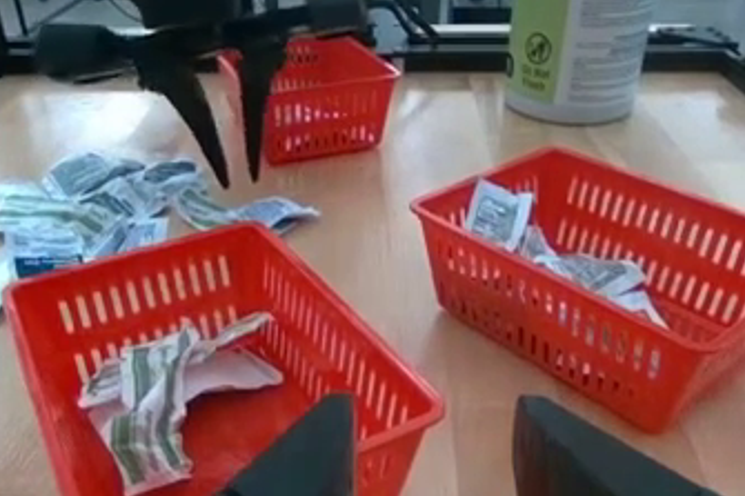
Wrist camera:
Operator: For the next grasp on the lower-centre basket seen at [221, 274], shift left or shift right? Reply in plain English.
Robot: Left, that's it.
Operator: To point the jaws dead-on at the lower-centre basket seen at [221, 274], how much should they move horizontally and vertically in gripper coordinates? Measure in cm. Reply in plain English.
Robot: It's 7.1cm left and 4.1cm down.
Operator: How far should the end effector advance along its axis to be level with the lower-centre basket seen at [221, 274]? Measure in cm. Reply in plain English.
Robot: Estimated 21.4cm.
